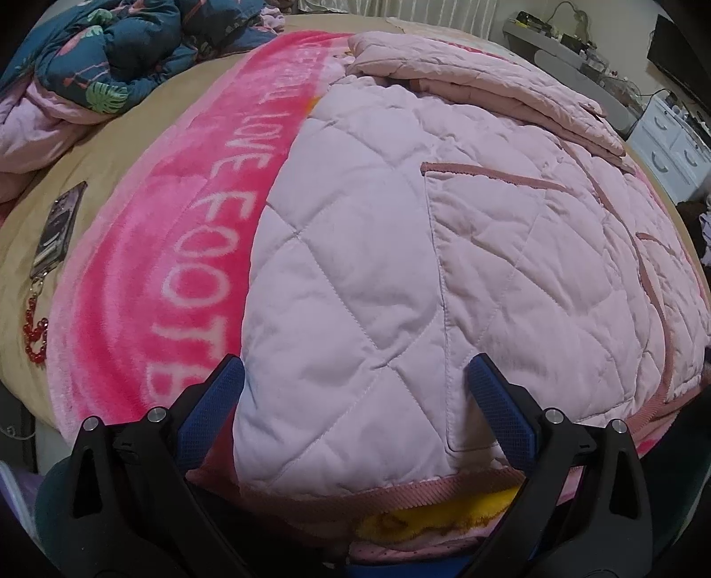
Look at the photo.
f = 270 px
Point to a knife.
I can't see the knife here.
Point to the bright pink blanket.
(147,284)
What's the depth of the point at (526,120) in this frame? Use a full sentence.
The point at (526,120) has a depth from the camera of 257 millimetres.
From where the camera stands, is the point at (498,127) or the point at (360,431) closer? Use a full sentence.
Of the two, the point at (498,127) and the point at (360,431), the one nearest the camera is the point at (360,431).
